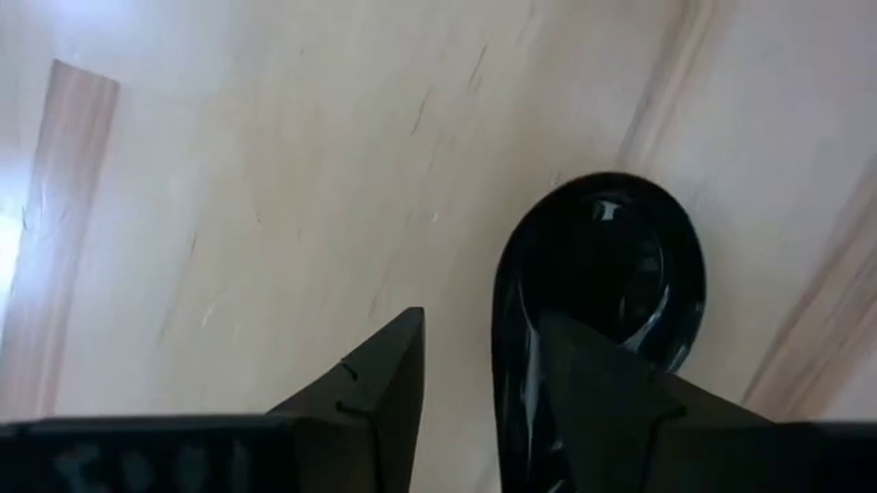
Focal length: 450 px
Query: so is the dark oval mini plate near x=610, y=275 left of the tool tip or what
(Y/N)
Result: N
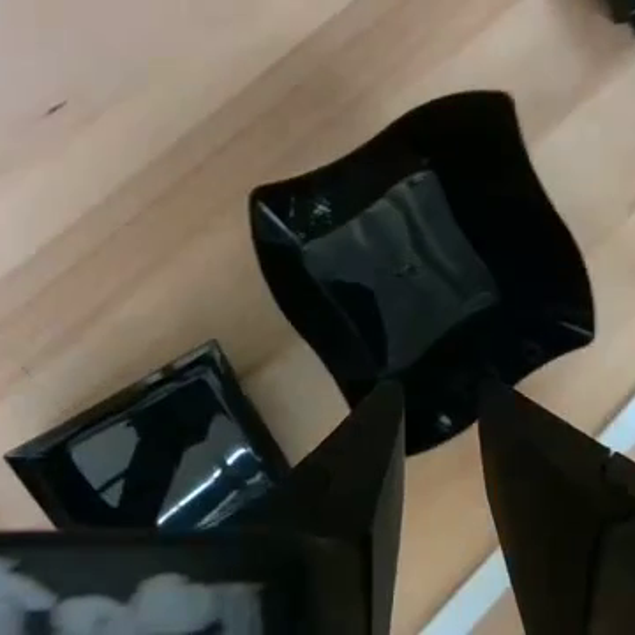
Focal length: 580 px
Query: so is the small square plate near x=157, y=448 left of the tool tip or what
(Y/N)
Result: Y
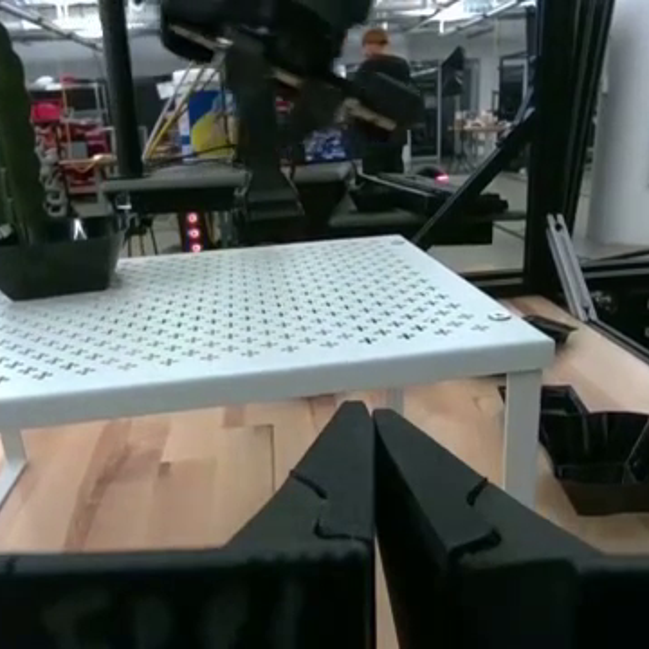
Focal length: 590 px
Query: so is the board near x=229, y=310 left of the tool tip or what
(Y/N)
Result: Y
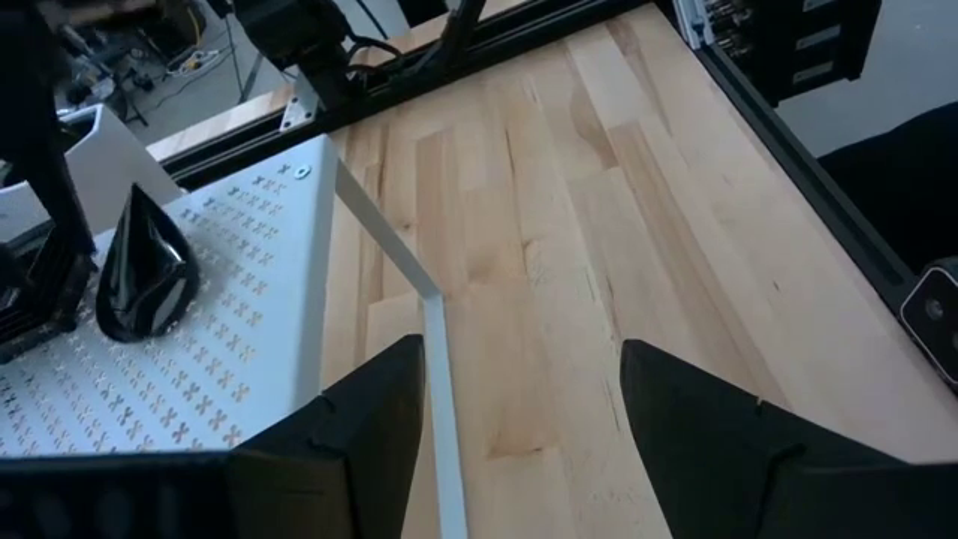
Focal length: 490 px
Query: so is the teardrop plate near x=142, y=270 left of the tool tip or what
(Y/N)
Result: Y
